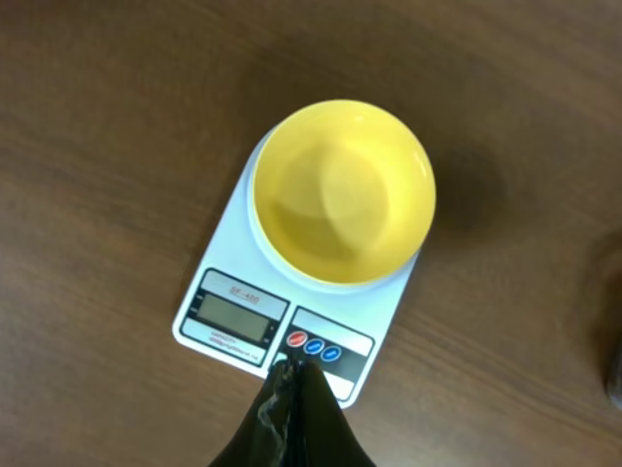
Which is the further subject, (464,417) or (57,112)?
(464,417)

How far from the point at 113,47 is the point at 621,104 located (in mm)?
466

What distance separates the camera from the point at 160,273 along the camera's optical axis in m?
0.328

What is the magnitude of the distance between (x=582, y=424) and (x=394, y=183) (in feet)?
0.928

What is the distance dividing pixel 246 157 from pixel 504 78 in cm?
24.9

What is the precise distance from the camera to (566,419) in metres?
0.372

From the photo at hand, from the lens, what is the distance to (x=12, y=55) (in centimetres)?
32.3

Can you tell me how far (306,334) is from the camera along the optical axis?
32.3 cm

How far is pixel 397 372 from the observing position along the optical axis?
13.85 inches

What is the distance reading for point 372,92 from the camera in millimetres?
367

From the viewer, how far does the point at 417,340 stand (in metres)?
0.357

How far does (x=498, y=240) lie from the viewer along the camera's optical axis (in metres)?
0.375

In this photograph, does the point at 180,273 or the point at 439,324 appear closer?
the point at 180,273

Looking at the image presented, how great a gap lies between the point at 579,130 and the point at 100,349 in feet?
1.515

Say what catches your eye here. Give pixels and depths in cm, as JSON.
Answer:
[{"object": "red button", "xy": [297, 340], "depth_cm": 32.2}, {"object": "pale-yellow bowl", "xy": [342, 195], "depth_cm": 31.2}, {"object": "white scale", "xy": [230, 280], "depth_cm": 31.5}]

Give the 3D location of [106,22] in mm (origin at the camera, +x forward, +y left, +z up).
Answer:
(337, 166, 171)

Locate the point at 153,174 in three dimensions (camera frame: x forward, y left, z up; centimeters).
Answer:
(33.3, 12.6, 4.7)
